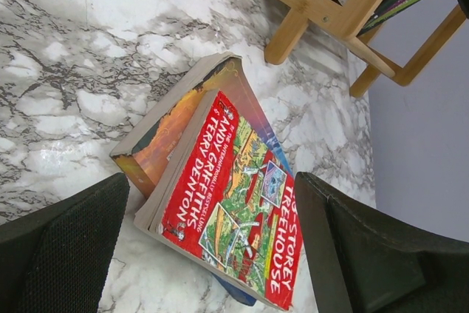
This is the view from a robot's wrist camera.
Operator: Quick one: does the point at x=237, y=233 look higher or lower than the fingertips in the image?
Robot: lower
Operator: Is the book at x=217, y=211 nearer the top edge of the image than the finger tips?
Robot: no
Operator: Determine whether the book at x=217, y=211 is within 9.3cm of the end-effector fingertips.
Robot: no
